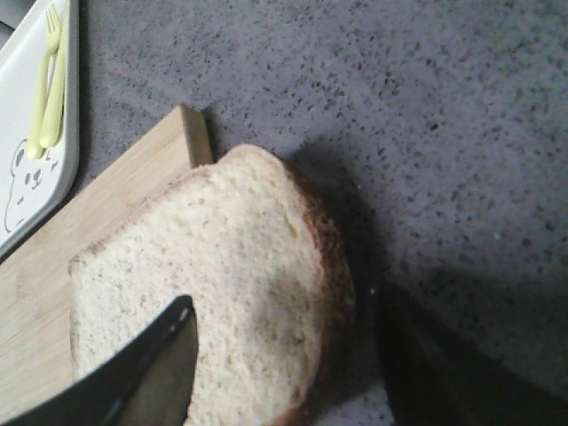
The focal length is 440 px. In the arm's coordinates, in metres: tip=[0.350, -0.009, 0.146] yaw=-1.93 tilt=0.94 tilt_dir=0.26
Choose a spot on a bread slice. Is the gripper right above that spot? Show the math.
Bread slice: at (240, 235)
Where the gripper would land: (318, 325)
Gap right in the image ≈ -0.030 m
Gap up in the image ≈ 0.031 m
Image right, in the arm's axes = (cos(yaw), sin(yaw)) = (cos(-1.93), sin(-1.93)) = (-0.352, -0.936)
Image up, in the arm's axes = (-sin(yaw), cos(yaw)) = (0.936, -0.352)
Move = gap right × image right + gap up × image up = -0.030 × (-0.352, -0.936) + 0.031 × (0.936, -0.352) = (0.040, 0.017) m
Target = tip + move = (0.350, -0.009) + (0.040, 0.017) = (0.390, 0.008) m
Distance to move = √(0.040² + 0.017²) = 0.043 m
Lined up (within 0.02 m)? 0.043 ≥ 0.02, so no
